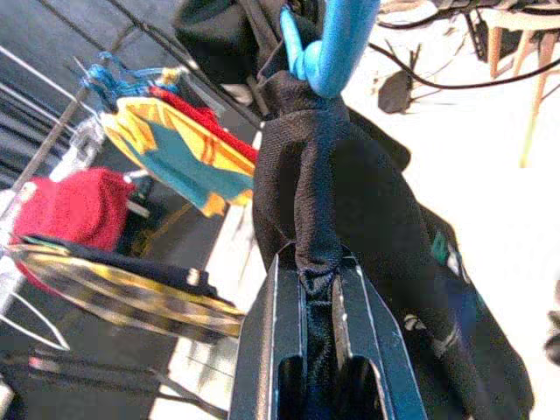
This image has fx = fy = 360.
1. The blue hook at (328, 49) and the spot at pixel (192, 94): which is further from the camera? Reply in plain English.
It would be the spot at pixel (192, 94).
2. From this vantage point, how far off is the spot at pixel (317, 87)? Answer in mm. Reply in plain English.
Estimated at 89mm.
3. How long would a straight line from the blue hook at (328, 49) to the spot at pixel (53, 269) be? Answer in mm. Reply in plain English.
Looks like 931mm.
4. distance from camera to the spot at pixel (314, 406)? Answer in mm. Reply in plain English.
Looks like 68mm.
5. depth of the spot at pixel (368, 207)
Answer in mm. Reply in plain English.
The spot at pixel (368, 207) sits about 111mm away.
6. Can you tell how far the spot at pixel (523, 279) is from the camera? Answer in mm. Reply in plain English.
The spot at pixel (523, 279) sits about 880mm away.
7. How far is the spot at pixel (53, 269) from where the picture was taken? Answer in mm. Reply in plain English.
Close to 815mm.
